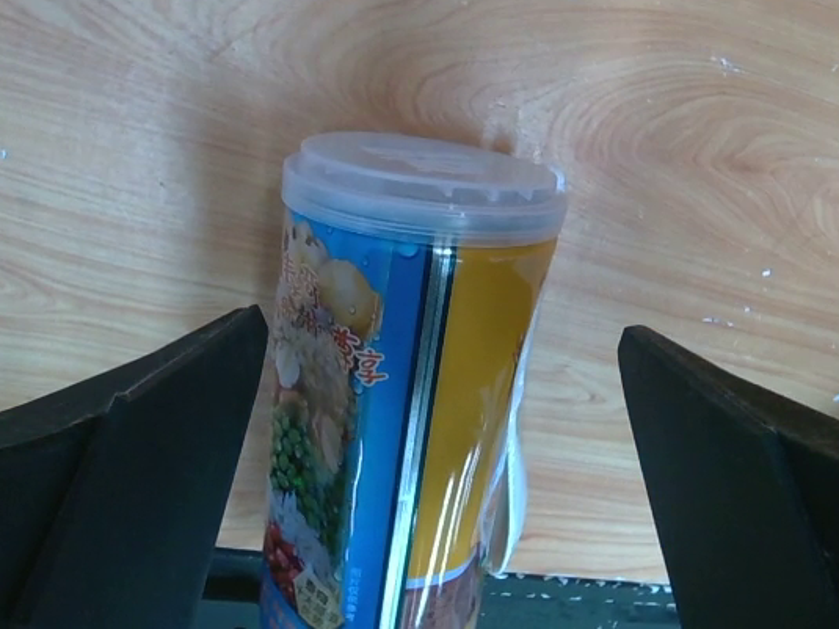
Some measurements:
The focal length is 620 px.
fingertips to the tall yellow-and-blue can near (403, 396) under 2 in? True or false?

true

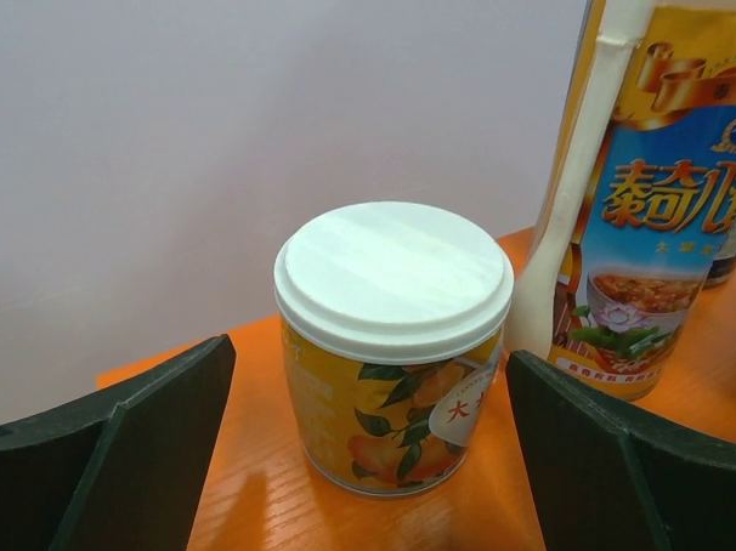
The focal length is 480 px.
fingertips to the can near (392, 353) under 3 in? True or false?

true

